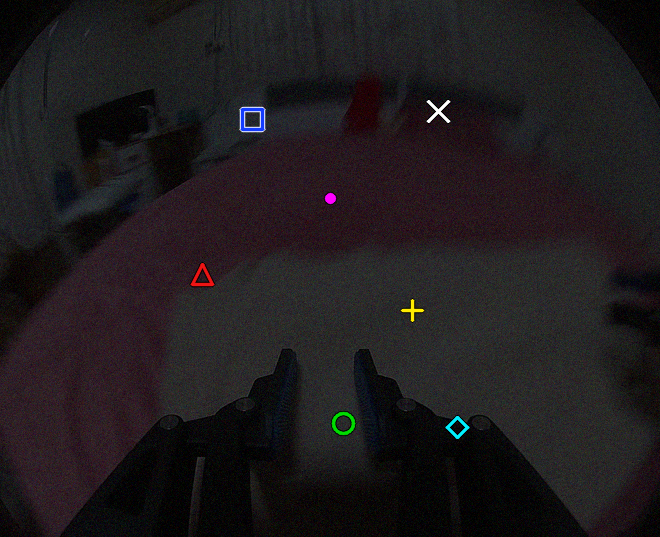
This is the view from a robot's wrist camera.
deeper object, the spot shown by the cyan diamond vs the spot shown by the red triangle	spot shown by the red triangle
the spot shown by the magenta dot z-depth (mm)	352
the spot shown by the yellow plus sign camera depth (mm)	155
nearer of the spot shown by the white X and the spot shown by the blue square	spot shown by the white X
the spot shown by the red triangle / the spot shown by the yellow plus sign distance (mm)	193
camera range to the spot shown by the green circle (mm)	108
